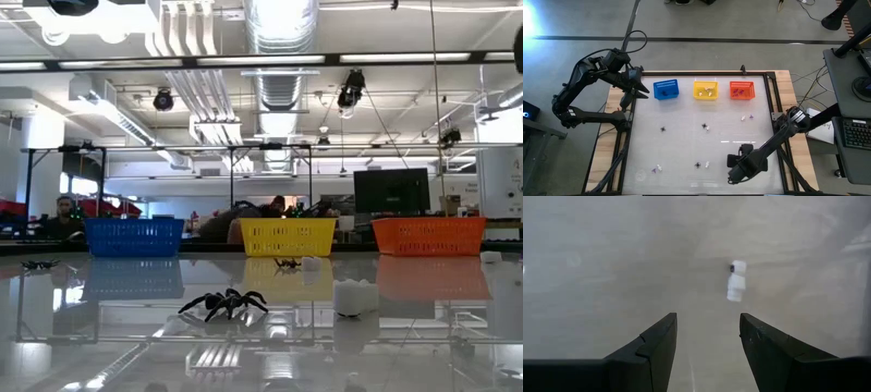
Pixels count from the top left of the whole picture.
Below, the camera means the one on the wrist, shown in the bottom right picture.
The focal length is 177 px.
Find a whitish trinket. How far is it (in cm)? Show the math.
Pixel: (737, 287)
Endpoints: (735, 301), (738, 260)
Size in the image = √((738 - 735)² + (301 - 260)²) = 41 px
Physical size ≈ 3.8 cm
Depth = focal length · physical size / size in the image = 177 · 3.8 / 41 = 16.4 cm
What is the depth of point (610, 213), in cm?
13.3
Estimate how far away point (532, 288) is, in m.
0.140
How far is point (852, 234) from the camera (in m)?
0.164
